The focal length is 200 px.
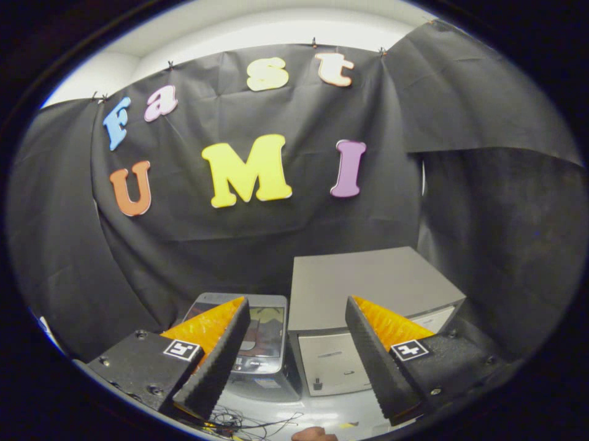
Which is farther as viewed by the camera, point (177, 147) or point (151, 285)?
point (151, 285)

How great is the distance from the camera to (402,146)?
346 mm

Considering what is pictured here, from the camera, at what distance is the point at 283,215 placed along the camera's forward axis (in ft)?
1.33

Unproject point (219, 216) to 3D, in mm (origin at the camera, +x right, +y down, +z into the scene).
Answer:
(-161, -10, 407)

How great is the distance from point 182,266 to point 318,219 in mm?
387

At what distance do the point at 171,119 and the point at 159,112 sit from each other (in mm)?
55

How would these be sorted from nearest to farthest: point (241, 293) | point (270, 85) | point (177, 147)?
1. point (270, 85)
2. point (177, 147)
3. point (241, 293)

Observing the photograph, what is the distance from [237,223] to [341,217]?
0.22 meters

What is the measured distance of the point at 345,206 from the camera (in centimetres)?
40.0

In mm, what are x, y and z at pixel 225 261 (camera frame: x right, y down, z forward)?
(-168, 114, 450)

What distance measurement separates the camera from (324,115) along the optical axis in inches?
12.69

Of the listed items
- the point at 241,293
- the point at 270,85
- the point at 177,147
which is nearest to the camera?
the point at 270,85

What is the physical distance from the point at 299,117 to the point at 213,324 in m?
0.38

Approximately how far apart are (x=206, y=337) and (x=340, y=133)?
39.4 centimetres

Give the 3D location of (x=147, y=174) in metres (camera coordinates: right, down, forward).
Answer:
(-0.358, -0.128, 0.367)

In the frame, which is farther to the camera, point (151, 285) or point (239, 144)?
point (151, 285)

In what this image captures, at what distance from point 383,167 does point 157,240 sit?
0.58 m

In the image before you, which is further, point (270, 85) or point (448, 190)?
point (448, 190)

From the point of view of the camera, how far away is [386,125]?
1.077ft

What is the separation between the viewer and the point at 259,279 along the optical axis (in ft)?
1.53

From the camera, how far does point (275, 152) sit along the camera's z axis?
35.1cm

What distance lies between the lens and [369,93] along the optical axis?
0.984ft

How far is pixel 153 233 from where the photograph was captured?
0.42 meters
